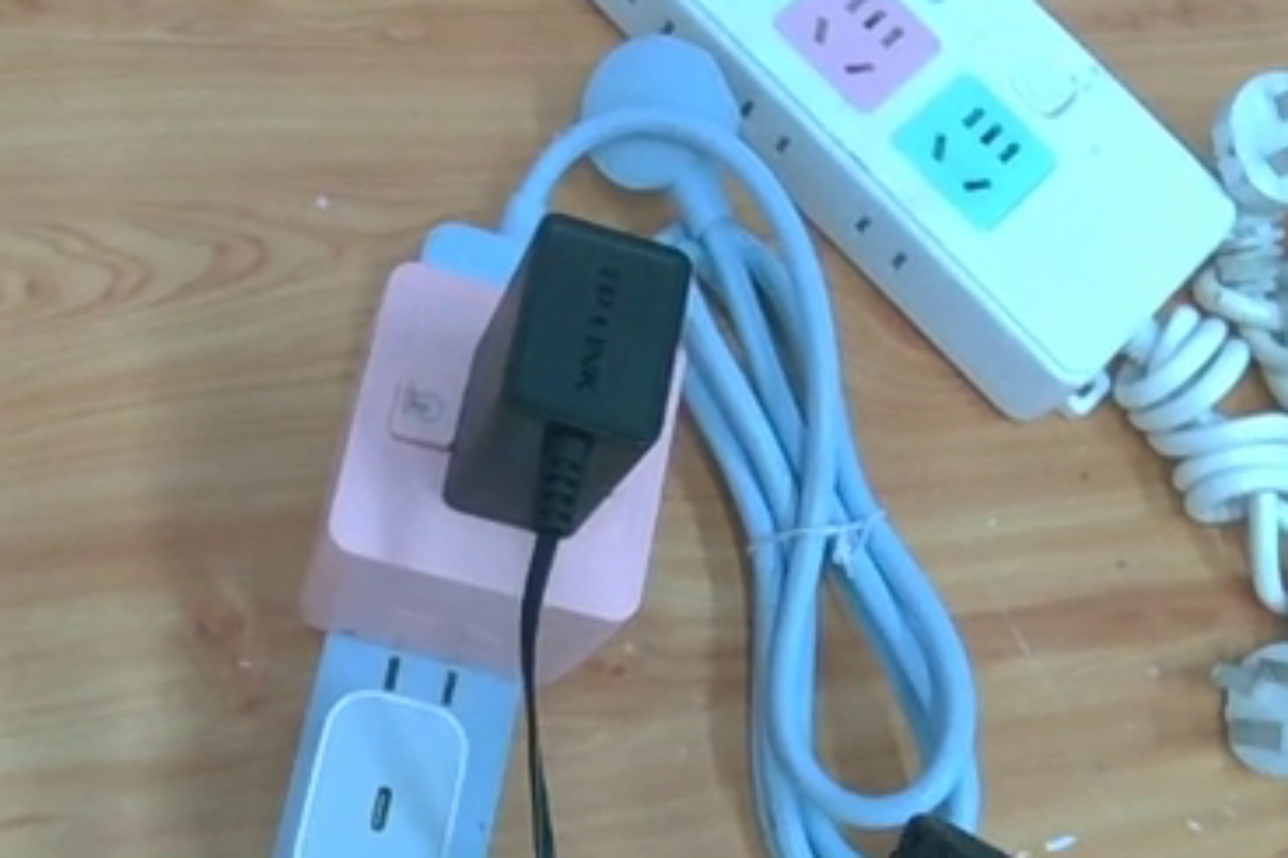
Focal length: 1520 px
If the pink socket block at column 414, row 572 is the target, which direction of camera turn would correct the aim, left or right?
left
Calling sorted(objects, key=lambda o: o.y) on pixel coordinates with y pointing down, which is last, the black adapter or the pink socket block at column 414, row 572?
the pink socket block
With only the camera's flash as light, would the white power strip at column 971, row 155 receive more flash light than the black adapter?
no
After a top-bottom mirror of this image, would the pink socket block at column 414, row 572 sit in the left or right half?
left
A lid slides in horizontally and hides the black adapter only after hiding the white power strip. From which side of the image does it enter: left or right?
right
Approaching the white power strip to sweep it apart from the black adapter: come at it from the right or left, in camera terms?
left
